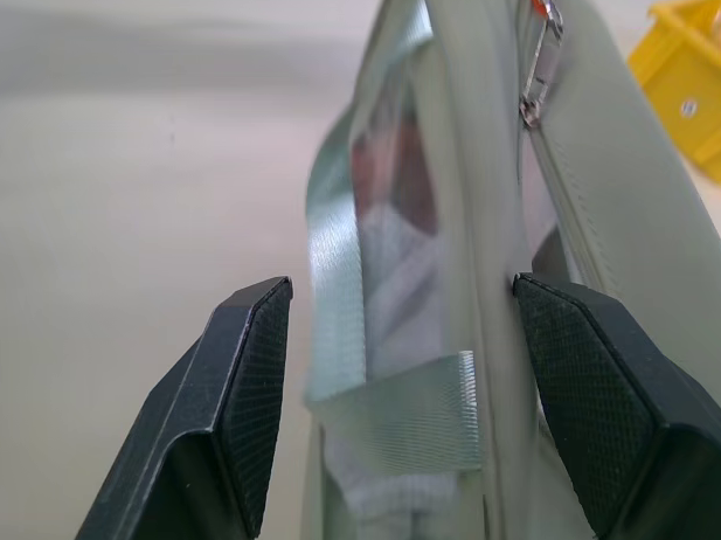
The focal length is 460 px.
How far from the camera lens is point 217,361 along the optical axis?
0.067 metres

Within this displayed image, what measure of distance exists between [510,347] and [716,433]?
3.8 centimetres

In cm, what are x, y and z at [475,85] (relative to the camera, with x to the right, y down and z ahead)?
(2.7, -4.3, 10.7)

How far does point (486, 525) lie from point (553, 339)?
0.114 ft

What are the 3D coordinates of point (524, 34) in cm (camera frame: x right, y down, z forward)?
(4.3, -6.1, 11.9)

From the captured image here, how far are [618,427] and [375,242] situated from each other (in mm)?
81

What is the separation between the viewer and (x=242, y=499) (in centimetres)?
6.6

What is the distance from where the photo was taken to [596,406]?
6.9cm

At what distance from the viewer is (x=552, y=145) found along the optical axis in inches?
4.58

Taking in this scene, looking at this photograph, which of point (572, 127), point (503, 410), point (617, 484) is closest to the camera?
point (617, 484)

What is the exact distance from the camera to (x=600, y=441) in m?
0.068

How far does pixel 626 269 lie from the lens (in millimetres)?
105

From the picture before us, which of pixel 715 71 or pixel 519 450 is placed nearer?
pixel 519 450

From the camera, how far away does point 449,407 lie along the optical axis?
0.090m

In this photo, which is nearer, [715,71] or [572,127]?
[572,127]

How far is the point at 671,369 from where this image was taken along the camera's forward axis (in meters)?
0.064

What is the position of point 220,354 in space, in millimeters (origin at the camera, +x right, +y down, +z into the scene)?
(-21, 13, 68)

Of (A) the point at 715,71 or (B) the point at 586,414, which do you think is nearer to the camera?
(B) the point at 586,414

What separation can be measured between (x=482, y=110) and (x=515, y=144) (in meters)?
0.011

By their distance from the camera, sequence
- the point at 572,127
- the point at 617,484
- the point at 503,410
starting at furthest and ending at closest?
the point at 572,127, the point at 503,410, the point at 617,484

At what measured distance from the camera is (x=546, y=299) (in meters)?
0.085

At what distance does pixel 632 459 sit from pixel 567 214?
0.065 m

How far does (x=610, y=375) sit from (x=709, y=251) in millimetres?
63
